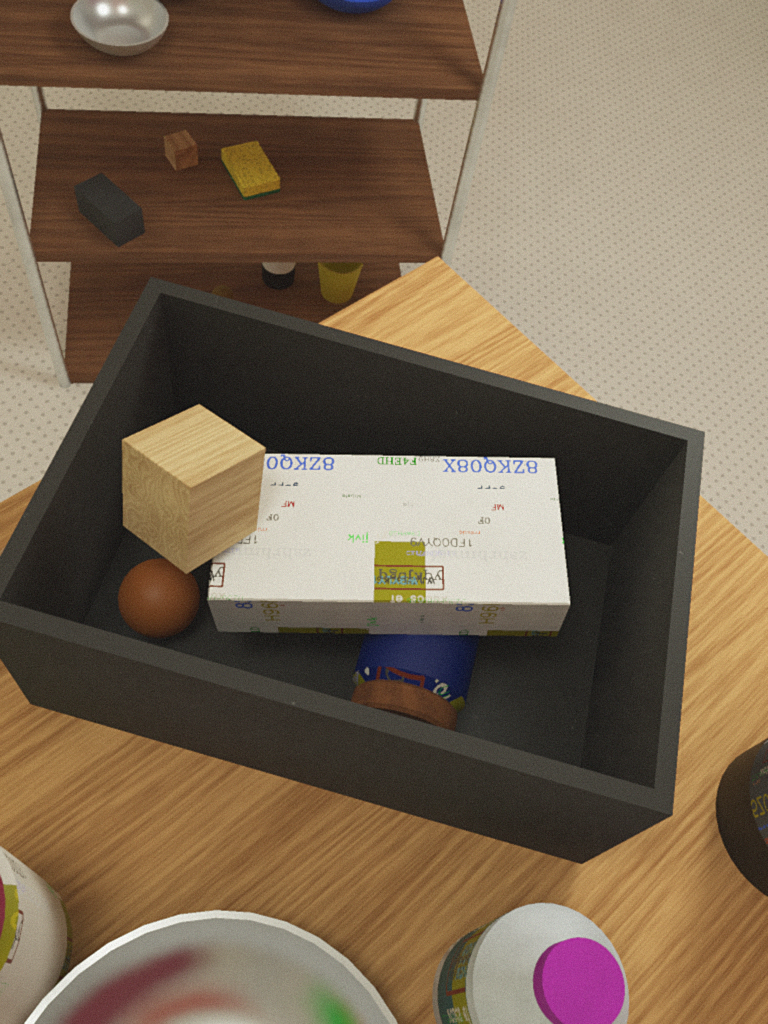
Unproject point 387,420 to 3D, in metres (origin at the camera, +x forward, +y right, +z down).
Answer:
(0.521, 0.002, -0.052)

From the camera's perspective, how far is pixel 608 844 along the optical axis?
0.43 meters

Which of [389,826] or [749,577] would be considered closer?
[389,826]

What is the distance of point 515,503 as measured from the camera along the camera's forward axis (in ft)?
1.50

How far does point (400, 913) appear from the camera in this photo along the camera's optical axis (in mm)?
454

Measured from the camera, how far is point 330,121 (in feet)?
4.95

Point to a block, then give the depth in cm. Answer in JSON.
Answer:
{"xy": [191, 486], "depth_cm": 38.6}

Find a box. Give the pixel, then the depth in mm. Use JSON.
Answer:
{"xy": [398, 548], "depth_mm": 444}

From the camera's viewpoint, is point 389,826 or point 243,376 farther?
point 243,376

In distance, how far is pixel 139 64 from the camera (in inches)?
42.95

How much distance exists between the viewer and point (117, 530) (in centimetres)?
51.8

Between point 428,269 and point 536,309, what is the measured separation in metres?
1.14

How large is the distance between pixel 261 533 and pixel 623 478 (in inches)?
8.09

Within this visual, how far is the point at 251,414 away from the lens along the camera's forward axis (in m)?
0.55

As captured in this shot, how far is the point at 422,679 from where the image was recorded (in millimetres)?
452

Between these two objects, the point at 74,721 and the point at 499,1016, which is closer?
the point at 499,1016

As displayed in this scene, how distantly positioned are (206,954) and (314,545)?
193 millimetres

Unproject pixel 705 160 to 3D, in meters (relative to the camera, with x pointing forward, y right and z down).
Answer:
(2.052, 0.719, -0.786)

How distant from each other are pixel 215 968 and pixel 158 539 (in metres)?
0.20
